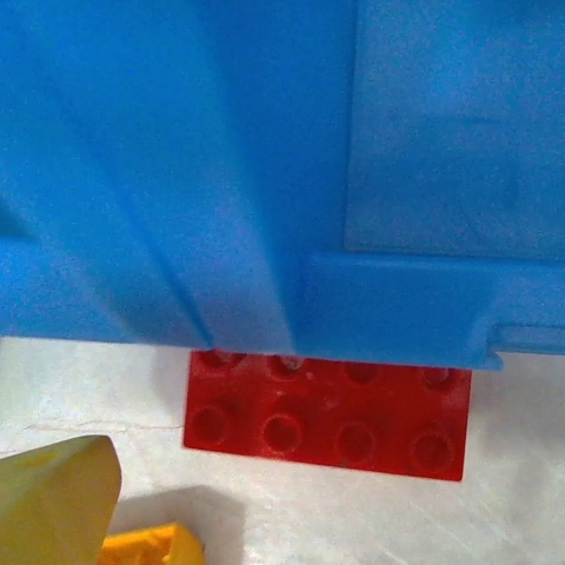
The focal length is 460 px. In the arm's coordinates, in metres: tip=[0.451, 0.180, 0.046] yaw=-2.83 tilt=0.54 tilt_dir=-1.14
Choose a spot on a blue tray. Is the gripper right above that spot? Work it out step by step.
Blue tray: pixel (426, 183)
Going straight down, the gripper lands at: (347, 449)
Gap right in the image ~ 0.020 m
Gap up in the image ~ 0.062 m
Image right, in the arm's axes = (cos(yaw), sin(yaw)) = (cos(-2.83), sin(-2.83)) = (-0.952, -0.307)
Image up, in the arm's axes = (-sin(yaw), cos(yaw)) = (0.307, -0.952)
Move = gap right * image right + gap up * image up = 0.020 * (-0.952, -0.307) + 0.062 * (0.307, -0.952) = (0.000, -0.065) m
New position = tip + move = (0.451, 0.180) + (0.000, -0.065) = (0.451, 0.115) m
Length of the move = sqrt(0.000**2 + (-0.065)**2) = 0.065 m
Lined up (within 0.02 m)? 0.065 >= 0.02, so no
